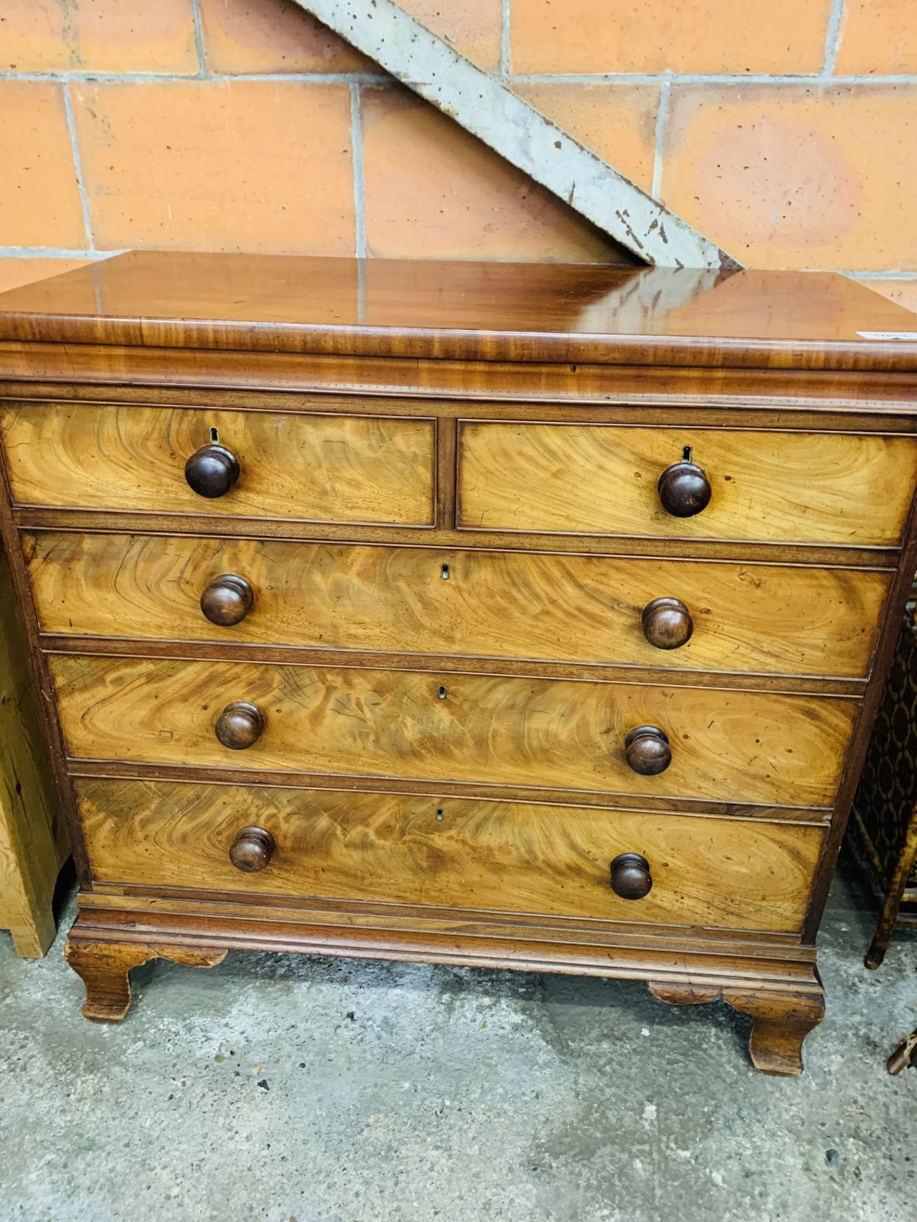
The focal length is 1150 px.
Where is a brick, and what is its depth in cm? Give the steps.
Position in the image: (219, 165)
Edges: (82, 153), (351, 177)
Apparent size = sqrt((351 - 82)^2 + (177 - 153)^2) = 270 px
Physical size: about 39.0 cm
Depth = focal length * physical size / apparent size = 1150 * 39.0 / 270 = 166.1 cm
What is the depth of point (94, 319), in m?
1.19
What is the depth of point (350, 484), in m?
1.25
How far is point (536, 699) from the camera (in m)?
1.34
